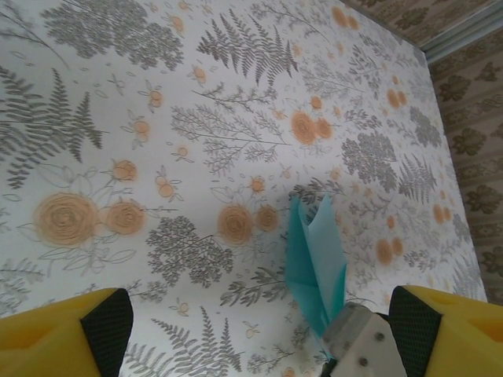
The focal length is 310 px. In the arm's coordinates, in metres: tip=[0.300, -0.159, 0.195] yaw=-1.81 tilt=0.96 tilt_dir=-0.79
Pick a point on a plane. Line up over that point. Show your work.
Plane: at (314, 251)
Where the gripper would land: (117, 296)
Error right in the image ≈ 0.212 m
Error up in the image ≈ 0.047 m
Image right, in the arm's axes = (cos(yaw), sin(yaw)) = (cos(-1.81), sin(-1.81)) = (-0.237, -0.972)
Image up, in the arm's axes = (-sin(yaw), cos(yaw)) = (0.972, -0.237)
Move = error right × image right + error up × image up = 0.212 × (-0.237, -0.972) + 0.047 × (0.972, -0.237) = (-0.005, -0.217) m
New position = tip + move = (0.300, -0.159) + (-0.005, -0.217) = (0.295, -0.376) m
Distance to move = √((-0.005)² + (-0.217)²) = 0.217 m
Already lined up (within 0.02 m)? 0.217 ≥ 0.02, so no
